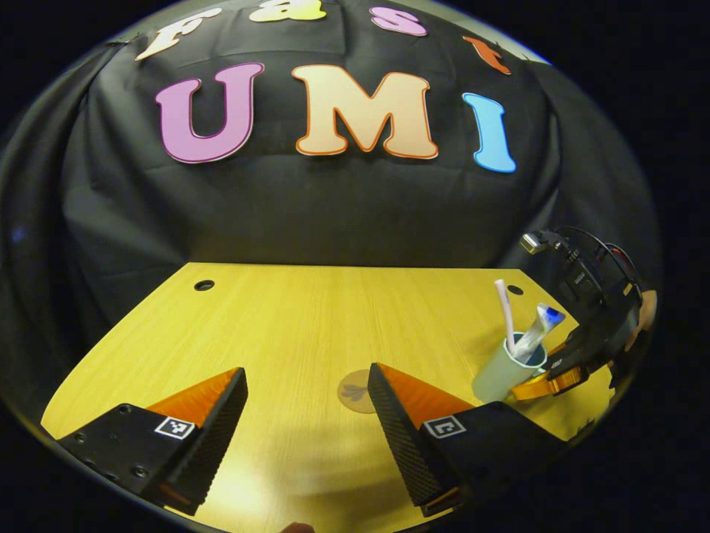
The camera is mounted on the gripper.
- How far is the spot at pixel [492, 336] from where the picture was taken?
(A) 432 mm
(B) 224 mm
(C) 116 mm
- (A)
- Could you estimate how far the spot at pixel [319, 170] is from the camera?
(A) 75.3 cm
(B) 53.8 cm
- (B)
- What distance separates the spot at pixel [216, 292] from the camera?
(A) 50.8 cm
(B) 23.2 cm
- (A)
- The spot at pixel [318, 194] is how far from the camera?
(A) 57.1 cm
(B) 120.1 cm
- (A)
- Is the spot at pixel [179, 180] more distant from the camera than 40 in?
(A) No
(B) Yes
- (A)
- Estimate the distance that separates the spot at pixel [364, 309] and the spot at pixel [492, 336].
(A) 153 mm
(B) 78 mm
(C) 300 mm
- (C)
